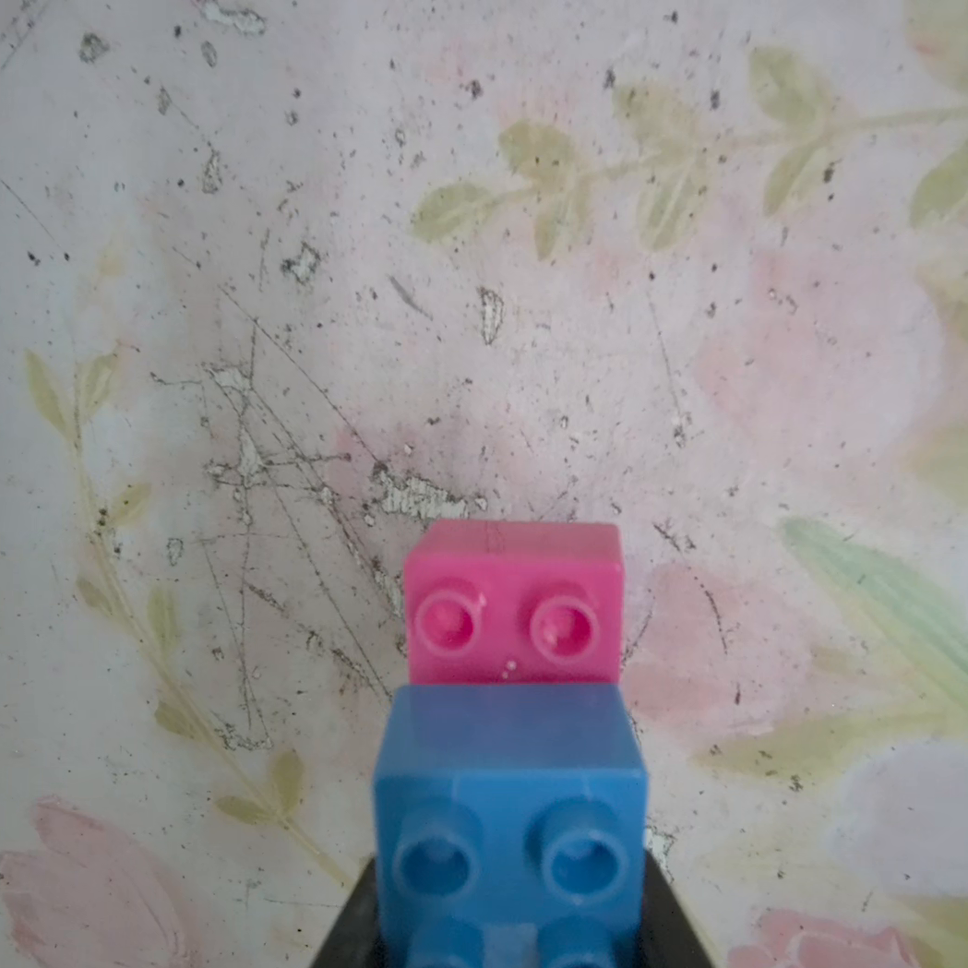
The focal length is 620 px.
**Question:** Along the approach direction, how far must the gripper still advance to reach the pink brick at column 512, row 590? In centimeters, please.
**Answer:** Around 1.2 centimeters forward.

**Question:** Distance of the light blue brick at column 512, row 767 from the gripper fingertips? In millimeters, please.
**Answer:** About 35 millimeters.

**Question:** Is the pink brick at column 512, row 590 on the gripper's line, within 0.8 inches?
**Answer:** No.

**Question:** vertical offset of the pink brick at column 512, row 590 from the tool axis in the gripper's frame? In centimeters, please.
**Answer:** You'd move 4.3 centimeters up.

